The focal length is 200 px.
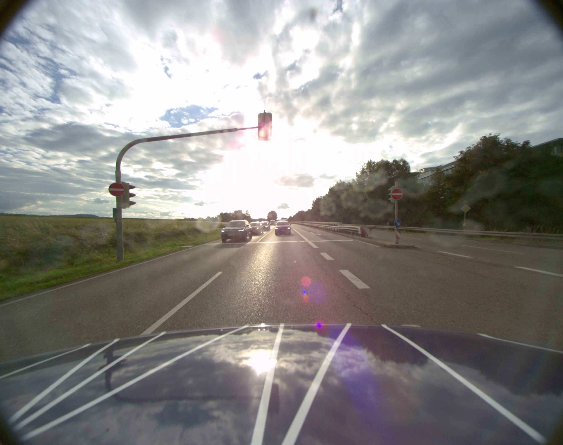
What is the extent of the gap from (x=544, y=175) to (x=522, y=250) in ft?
25.5

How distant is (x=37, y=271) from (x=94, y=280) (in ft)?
13.7

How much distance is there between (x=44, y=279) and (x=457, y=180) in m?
27.8

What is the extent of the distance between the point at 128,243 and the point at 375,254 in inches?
581

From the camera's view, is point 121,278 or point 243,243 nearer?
point 121,278

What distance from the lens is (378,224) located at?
125ft

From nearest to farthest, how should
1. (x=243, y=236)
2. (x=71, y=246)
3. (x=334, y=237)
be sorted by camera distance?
1. (x=71, y=246)
2. (x=243, y=236)
3. (x=334, y=237)

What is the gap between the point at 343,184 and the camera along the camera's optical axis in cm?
6121

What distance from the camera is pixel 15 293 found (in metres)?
5.07

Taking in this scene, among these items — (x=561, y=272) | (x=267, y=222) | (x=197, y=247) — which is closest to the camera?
(x=561, y=272)

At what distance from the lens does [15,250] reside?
7548mm

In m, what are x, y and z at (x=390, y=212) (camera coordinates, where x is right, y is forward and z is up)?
(17.81, 32.65, 1.98)

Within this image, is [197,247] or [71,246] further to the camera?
[197,247]

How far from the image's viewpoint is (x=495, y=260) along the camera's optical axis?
7726 millimetres

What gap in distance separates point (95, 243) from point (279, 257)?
10211mm

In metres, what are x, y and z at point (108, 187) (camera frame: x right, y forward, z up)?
(-7.37, 8.39, 1.58)

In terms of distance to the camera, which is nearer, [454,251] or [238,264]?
[238,264]

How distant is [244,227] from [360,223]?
121 feet

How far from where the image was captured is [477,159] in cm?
1734

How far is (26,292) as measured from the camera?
5.27m

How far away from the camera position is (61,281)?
6022mm

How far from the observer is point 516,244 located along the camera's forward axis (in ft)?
40.6

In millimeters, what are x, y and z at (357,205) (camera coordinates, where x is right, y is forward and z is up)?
(14981, 39352, 3870)
